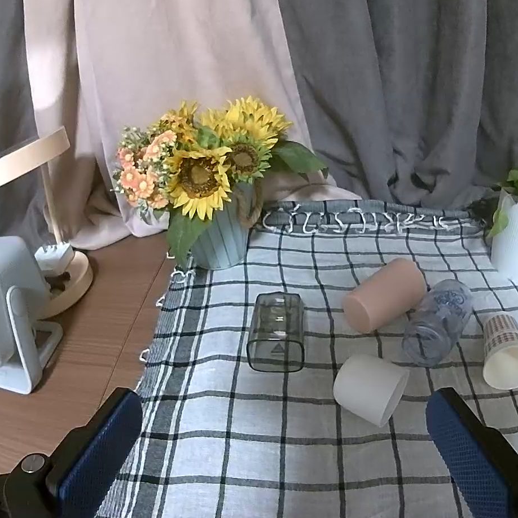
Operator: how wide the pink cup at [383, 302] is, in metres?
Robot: 0.069 metres
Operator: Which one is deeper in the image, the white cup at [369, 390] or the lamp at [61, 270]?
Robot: the lamp
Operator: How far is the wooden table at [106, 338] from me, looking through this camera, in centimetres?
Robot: 47.3 centimetres
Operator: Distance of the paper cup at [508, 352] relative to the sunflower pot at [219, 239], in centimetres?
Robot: 44.7 centimetres
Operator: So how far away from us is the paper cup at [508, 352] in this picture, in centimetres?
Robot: 34.5 centimetres
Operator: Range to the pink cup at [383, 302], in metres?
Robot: 0.441 metres
